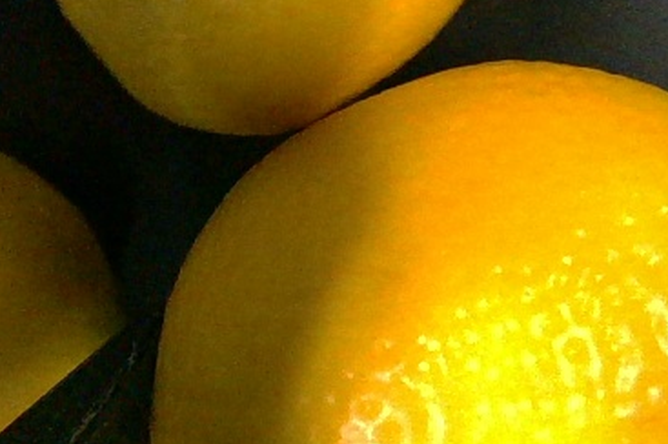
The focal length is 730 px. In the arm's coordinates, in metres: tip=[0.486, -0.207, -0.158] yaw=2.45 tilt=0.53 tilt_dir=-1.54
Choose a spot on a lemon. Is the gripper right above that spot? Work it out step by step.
Lemon: at (537, 272)
Where the gripper would land: (447, 333)
Error right in the picture ≈ 0.017 m
Error up in the picture ≈ 0.018 m
Picture right, in the arm's axes = (cos(yaw), sin(yaw)) = (cos(2.45), sin(2.45)) = (-0.770, 0.638)
Picture up, in the arm's axes = (-sin(yaw), cos(yaw)) = (-0.638, -0.770)
Move = error right * picture right + error up * picture up = 0.017 * (-0.770, 0.638) + 0.018 * (-0.638, -0.770) = (-0.025, -0.003) m
Goal = tip + move = (0.486, -0.207) + (-0.025, -0.003) = (0.461, -0.210) m
Length of the move = sqrt((-0.025)^2 + (-0.003)^2) = 0.025 m
Lined up (within 0.02 m)? 0.025 >= 0.02, so no
